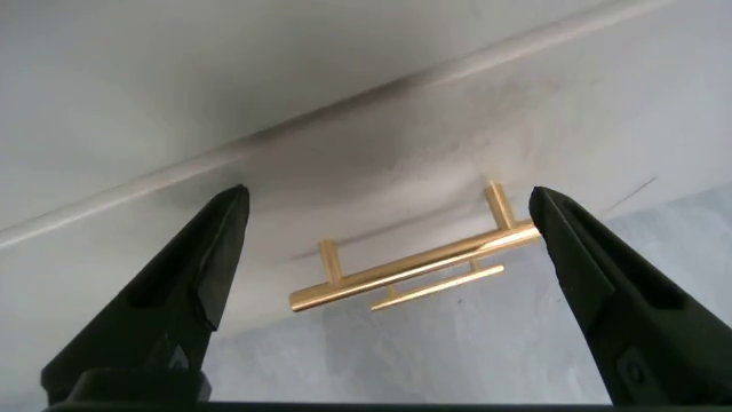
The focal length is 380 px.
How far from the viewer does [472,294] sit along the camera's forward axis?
59.3 centimetres

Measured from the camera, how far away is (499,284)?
0.588m

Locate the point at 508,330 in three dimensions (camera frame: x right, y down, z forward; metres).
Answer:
(0.217, 0.191, 0.567)

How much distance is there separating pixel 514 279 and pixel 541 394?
0.540ft

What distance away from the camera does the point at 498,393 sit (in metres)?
0.547

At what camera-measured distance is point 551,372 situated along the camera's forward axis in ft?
1.762

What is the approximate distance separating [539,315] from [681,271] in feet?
0.677

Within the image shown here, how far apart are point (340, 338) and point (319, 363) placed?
0.053 m

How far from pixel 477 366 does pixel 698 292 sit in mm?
325

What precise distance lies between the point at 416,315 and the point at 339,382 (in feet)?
0.547

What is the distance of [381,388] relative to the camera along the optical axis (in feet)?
1.921

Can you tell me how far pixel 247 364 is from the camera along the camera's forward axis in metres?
0.652

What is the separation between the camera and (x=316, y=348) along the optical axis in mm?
629

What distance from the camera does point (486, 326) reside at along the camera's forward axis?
1.889 feet

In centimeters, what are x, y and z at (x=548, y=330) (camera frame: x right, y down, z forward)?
(27.2, 18.7, 55.3)

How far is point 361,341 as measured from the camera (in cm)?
61.4

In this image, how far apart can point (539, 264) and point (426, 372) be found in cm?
24.3

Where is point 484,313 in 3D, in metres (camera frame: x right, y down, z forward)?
(0.185, 0.169, 0.582)
